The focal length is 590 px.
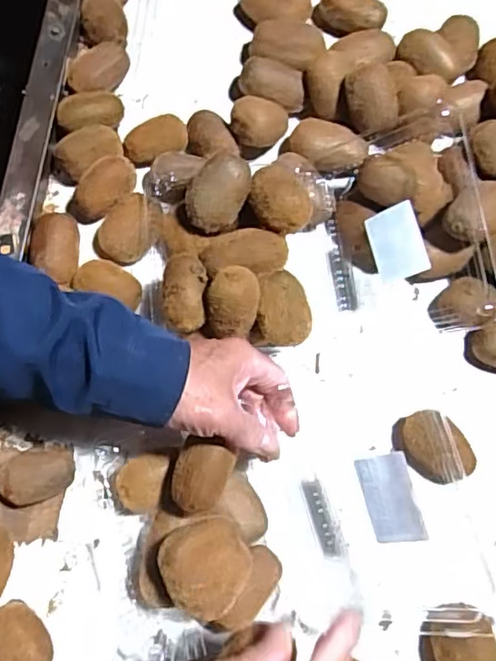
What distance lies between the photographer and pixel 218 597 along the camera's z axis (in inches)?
16.09

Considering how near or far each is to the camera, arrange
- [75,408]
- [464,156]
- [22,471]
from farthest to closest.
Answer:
[464,156], [22,471], [75,408]

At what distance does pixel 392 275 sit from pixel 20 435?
0.328 meters

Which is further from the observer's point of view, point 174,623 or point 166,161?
point 166,161

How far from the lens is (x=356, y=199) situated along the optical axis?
524 millimetres

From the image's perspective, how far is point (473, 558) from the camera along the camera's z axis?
0.509m

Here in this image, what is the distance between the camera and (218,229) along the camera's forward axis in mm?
487

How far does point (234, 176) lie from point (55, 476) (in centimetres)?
27.0

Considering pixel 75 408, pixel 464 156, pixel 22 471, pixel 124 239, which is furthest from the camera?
pixel 464 156

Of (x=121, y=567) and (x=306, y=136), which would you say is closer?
(x=121, y=567)

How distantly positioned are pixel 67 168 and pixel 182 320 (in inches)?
7.30

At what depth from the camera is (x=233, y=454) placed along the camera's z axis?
0.430 metres

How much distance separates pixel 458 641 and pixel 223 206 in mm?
374

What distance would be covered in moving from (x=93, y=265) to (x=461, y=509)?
36.9cm

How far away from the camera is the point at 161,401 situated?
0.371 meters

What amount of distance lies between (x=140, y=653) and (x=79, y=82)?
486 millimetres

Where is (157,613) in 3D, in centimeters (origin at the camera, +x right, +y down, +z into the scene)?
(-7.0, 21.6, 45.9)

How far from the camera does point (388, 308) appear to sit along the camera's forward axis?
55.3 cm

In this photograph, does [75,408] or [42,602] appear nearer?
[75,408]

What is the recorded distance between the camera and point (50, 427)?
48.1 cm

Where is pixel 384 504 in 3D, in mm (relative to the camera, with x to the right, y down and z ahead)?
(92, 118, 415)

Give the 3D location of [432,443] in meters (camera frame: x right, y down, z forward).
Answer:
(0.148, 0.091, 0.492)

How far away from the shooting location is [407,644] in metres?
0.483
